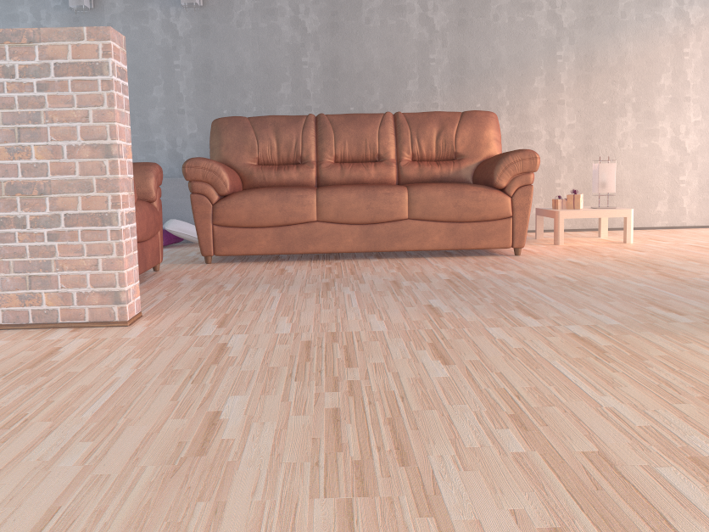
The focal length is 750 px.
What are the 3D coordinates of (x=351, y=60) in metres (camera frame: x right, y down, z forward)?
(-0.03, -1.69, 6.19)

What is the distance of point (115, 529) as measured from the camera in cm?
113

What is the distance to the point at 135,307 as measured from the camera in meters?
2.82

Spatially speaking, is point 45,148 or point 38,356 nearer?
point 38,356

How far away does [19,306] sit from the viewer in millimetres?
2686

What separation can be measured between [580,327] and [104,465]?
1.67m

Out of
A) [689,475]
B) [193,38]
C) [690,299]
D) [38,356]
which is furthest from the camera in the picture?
[193,38]

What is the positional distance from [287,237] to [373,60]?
227cm

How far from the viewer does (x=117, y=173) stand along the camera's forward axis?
8.67 feet

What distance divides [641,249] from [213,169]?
276 centimetres

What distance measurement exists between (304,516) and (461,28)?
18.5ft

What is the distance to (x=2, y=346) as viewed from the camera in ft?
7.92

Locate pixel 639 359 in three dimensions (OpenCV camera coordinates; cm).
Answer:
(78, 26, 210)

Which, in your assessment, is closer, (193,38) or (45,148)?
(45,148)

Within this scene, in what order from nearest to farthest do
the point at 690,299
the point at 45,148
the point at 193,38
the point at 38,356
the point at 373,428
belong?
1. the point at 373,428
2. the point at 38,356
3. the point at 45,148
4. the point at 690,299
5. the point at 193,38

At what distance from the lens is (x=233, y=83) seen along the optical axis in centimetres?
618

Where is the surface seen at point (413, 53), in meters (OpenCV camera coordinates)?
(0.48, -1.75, 6.20)

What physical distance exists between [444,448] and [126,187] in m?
1.76

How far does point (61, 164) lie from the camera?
2631mm

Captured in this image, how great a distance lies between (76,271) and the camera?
8.79 ft

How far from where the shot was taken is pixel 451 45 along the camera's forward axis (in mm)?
6211

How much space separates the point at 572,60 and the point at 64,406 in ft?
18.1
